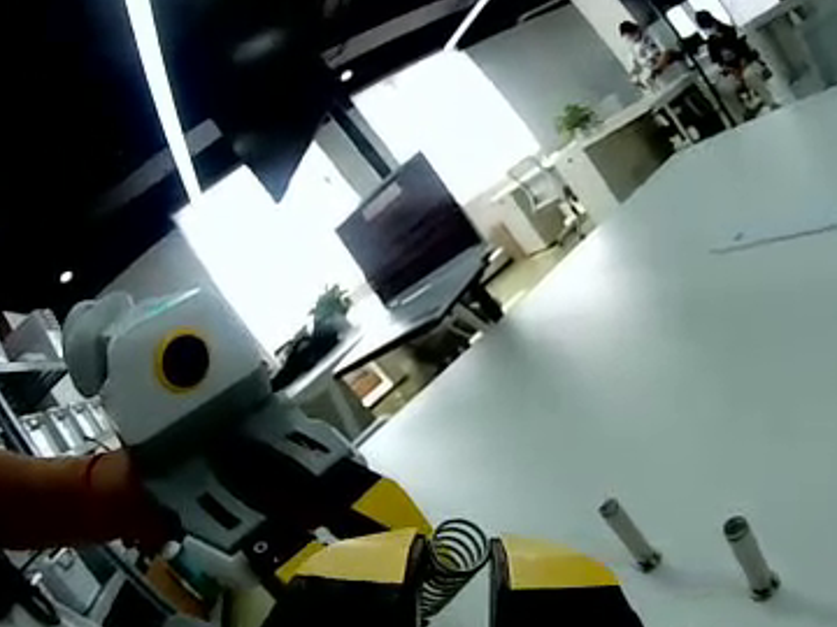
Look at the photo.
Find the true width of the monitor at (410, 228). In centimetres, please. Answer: 21.1
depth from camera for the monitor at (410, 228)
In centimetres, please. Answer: 103.6
